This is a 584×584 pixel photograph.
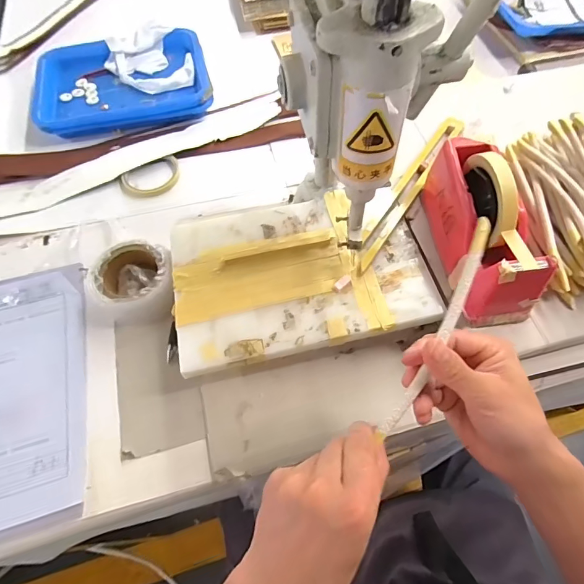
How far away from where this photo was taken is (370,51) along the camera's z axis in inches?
10.34

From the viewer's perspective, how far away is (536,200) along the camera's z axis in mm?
459

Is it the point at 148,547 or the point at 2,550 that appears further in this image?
the point at 148,547

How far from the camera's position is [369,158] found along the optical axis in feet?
1.12

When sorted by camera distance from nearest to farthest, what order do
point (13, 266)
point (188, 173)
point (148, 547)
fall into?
point (13, 266) → point (188, 173) → point (148, 547)

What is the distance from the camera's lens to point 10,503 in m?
0.43

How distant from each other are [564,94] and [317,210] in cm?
46.3

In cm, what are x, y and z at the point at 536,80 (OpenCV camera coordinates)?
(39.6, -34.4, 64.1)

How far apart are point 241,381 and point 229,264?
13.8cm

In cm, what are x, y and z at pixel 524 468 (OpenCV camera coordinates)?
(16.9, 12.8, 29.3)

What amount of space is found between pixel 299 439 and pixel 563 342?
0.31 metres

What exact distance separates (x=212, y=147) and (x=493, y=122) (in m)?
0.44

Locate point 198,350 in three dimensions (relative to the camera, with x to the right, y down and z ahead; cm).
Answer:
(-9.9, 6.2, 44.9)

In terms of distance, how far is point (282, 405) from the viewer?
47.8cm

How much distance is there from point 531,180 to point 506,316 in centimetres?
16.9

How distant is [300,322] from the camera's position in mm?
460

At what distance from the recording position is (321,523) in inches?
9.71

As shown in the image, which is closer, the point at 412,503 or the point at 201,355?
the point at 201,355

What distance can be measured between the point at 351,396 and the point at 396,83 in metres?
0.34

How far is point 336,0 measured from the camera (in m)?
0.30

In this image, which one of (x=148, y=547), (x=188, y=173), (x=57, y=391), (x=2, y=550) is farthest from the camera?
(x=148, y=547)

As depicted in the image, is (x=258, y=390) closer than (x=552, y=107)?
Yes

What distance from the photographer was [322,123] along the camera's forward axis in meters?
0.33
